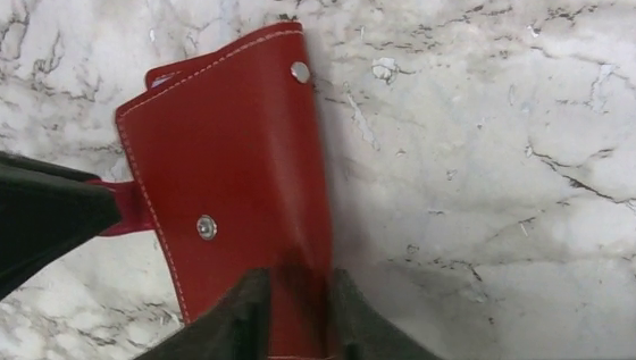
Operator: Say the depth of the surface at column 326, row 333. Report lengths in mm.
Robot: ~158mm
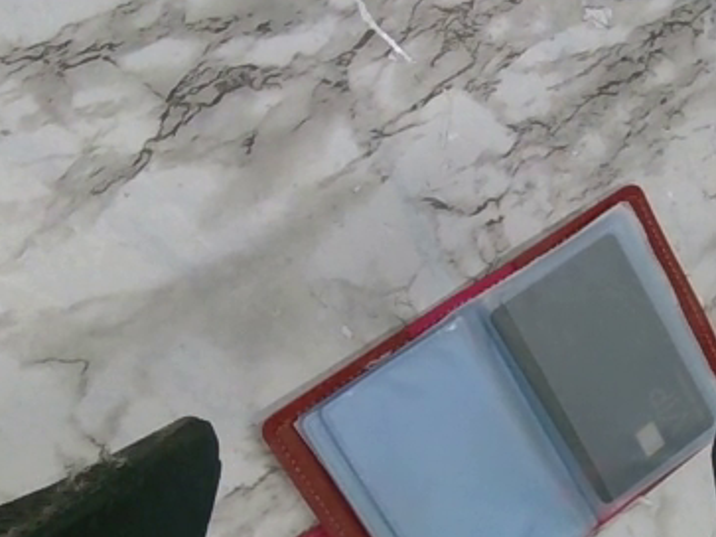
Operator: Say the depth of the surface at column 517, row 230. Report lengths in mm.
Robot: ~298mm
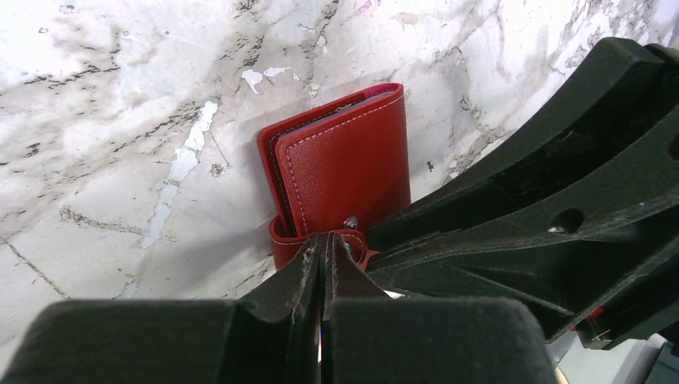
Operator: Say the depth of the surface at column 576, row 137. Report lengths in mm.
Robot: ~121mm
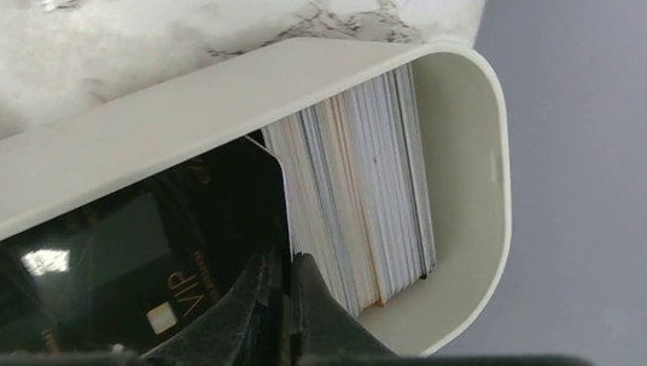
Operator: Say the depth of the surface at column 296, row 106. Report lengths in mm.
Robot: ~122mm
